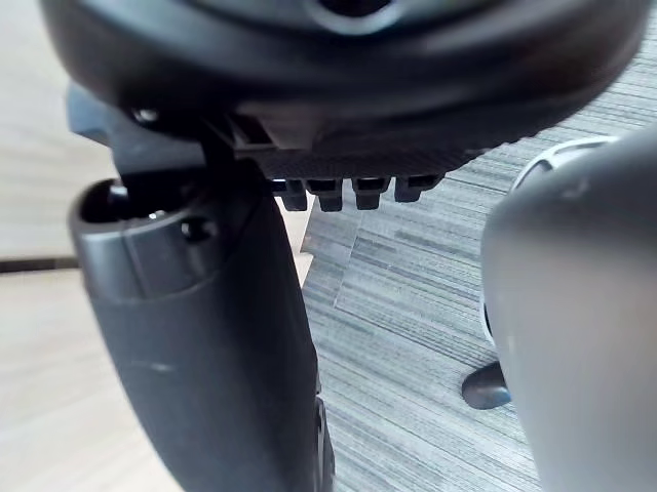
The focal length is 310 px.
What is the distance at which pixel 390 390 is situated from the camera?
0.63m

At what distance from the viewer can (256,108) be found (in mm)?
49

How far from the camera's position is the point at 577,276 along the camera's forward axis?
0.13m

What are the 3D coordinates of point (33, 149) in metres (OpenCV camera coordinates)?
(-0.254, -0.085, 0.258)

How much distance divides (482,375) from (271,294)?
1.919 feet

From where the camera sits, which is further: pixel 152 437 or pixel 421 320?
pixel 421 320

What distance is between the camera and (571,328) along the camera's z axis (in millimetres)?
131

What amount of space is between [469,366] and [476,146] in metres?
0.60

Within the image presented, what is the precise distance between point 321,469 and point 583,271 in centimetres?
12.4

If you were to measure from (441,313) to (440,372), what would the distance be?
11.4cm

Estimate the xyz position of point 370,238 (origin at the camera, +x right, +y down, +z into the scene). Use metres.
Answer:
(0.073, -0.023, 0.637)

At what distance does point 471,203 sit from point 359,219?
0.21 metres

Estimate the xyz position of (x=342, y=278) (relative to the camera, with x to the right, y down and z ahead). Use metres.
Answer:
(0.016, 0.062, 0.663)

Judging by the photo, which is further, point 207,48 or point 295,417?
point 295,417

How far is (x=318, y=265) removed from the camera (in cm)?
68.4

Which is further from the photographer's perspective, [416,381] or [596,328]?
[416,381]

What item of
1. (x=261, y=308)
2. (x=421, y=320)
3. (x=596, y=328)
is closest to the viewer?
(x=261, y=308)

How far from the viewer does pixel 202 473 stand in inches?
2.49

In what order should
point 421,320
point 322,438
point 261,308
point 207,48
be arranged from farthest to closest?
point 421,320 → point 322,438 → point 261,308 → point 207,48

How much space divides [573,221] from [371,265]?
53.8 centimetres

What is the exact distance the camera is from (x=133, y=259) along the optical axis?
47mm

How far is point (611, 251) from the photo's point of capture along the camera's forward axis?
11.7 cm

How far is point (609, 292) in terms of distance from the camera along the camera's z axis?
4.59 inches
